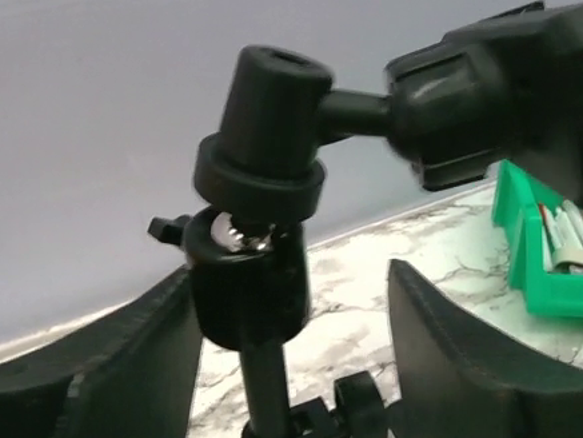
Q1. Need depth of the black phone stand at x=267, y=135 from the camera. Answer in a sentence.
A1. The black phone stand at x=267, y=135 sits about 0.10 m away.

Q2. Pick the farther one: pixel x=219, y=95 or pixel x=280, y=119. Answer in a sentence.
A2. It would be pixel x=219, y=95.

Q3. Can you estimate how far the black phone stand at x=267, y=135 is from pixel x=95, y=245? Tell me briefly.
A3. Straight line: 0.33 m.

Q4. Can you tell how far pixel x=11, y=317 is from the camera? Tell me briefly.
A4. Depth: 0.40 m.

